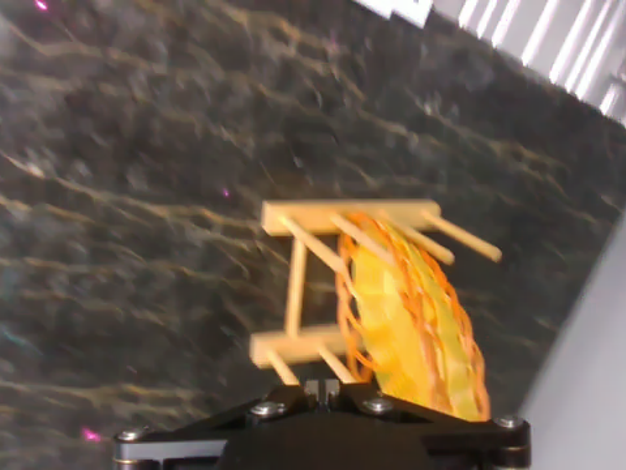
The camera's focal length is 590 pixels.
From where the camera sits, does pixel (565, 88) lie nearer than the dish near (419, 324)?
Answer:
nope
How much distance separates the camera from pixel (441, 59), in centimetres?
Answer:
Depth: 47.6 centimetres.
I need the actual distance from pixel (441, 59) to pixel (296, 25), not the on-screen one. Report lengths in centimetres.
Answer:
My estimate is 12.9 centimetres.
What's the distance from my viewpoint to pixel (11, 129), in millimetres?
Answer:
Roughly 367 millimetres.
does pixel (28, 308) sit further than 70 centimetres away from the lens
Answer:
nope
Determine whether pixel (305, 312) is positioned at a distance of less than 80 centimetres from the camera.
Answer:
yep
